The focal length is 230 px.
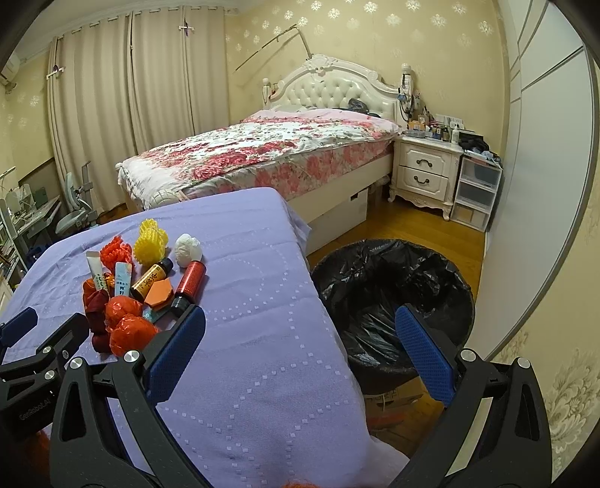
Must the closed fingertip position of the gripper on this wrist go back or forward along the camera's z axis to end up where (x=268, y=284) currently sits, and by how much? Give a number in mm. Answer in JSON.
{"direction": "forward", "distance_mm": 118}

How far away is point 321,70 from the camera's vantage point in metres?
1.919

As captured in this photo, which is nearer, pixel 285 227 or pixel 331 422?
pixel 331 422

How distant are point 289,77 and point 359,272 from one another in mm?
2671

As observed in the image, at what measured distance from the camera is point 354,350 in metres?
0.353

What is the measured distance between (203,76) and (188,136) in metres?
0.879

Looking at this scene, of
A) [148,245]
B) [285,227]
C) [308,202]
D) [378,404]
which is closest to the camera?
[148,245]

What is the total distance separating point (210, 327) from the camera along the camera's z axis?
0.663 ft

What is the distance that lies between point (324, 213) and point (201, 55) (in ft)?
9.396

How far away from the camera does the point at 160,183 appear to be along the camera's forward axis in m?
0.606

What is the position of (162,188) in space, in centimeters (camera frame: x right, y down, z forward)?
(-41.5, -16.0, 59.1)

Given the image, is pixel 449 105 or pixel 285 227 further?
pixel 449 105

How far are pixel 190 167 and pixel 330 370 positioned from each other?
0.734 meters

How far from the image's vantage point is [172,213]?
0.433m

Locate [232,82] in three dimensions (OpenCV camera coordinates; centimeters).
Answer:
(-99.6, -232.0, 267.1)

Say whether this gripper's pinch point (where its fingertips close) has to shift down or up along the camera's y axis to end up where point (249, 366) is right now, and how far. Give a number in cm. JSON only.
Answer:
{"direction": "down", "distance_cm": 6.6}

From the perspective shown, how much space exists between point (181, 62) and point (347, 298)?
325.2cm

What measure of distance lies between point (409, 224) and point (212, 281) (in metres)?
1.532

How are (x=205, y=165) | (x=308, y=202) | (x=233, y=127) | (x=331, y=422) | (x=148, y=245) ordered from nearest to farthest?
(x=331, y=422)
(x=148, y=245)
(x=205, y=165)
(x=308, y=202)
(x=233, y=127)

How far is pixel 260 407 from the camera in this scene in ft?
0.455

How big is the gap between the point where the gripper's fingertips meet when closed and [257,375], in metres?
0.085

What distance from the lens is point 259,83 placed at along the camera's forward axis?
2.589m

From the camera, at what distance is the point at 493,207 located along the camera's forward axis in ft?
4.164

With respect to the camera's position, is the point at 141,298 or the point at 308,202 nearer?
the point at 141,298

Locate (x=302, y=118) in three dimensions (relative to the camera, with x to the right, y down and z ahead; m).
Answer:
(0.010, -1.055, 1.784)

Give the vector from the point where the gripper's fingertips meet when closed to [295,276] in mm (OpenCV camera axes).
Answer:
(-7, 2, 125)

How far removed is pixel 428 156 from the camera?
139.5 cm
